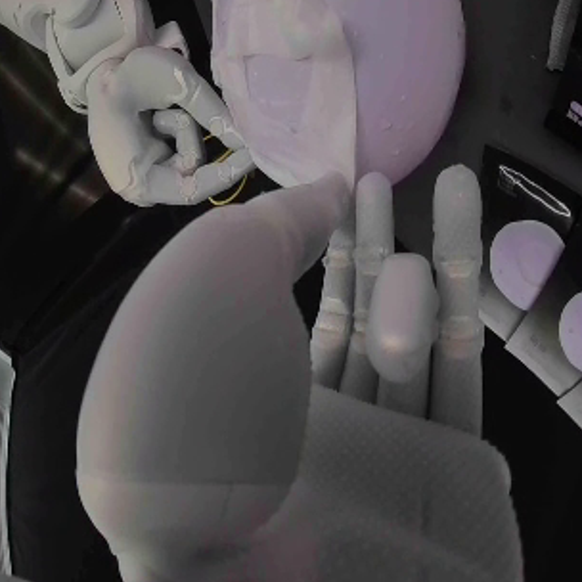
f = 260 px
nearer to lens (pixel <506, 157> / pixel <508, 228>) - Pixel <506, 157>
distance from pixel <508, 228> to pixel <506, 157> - 2 inches
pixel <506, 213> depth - 7 inches
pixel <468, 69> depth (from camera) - 6 inches
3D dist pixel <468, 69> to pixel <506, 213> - 4 inches
